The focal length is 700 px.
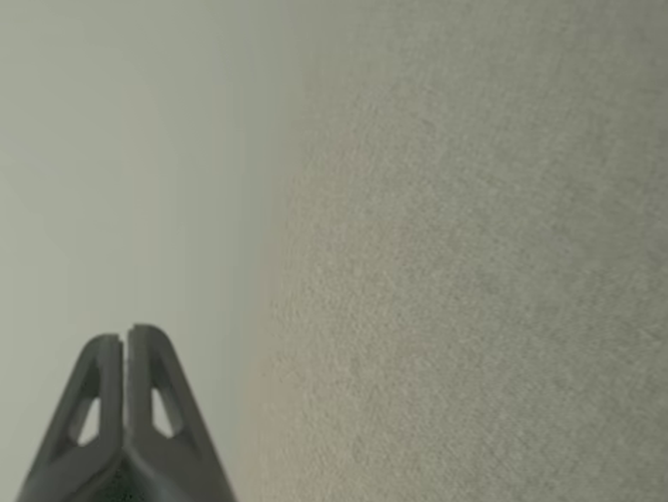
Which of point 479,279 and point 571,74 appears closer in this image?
point 571,74

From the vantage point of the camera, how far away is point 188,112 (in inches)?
27.79

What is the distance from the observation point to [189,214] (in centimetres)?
74.8

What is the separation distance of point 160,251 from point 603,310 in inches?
24.50

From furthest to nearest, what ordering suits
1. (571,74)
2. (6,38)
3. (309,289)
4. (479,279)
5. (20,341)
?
(20,341), (6,38), (309,289), (479,279), (571,74)

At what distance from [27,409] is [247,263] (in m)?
0.320

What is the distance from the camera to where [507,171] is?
0.703 ft

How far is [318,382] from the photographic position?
1.100 ft

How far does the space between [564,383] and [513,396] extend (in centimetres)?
2.0

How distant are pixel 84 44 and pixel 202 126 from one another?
0.144 metres

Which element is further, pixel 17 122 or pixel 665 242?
pixel 17 122

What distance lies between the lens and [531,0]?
20.9 centimetres

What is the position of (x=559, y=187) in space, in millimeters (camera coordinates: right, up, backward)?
(53, 15, -196)

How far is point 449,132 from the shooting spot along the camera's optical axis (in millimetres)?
242

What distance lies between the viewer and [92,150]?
687mm

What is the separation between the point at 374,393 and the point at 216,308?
54.3 cm

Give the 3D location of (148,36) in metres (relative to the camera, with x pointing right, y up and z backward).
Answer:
(-0.175, 0.209, -0.665)

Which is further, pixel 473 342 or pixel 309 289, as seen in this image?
pixel 309 289

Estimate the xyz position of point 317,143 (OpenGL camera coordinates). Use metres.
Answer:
(-0.010, 0.052, -0.357)

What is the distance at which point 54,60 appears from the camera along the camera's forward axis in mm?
642

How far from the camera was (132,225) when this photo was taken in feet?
2.401

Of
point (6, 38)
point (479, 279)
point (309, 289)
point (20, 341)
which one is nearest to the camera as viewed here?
point (479, 279)
